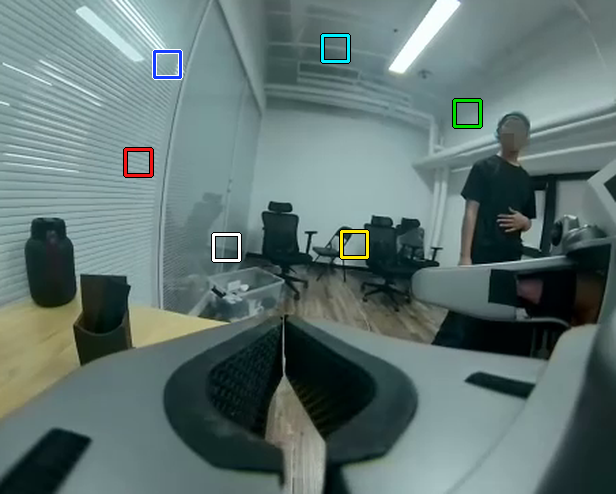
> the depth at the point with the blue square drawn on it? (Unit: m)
0.61
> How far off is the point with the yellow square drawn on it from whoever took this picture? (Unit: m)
3.51
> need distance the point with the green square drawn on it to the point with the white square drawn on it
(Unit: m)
3.97
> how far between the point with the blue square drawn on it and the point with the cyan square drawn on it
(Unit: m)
2.26
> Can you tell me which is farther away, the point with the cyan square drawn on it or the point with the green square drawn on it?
point with the green square drawn on it
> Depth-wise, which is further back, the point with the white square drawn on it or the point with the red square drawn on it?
point with the white square drawn on it
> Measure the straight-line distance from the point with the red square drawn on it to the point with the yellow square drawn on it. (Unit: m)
3.24
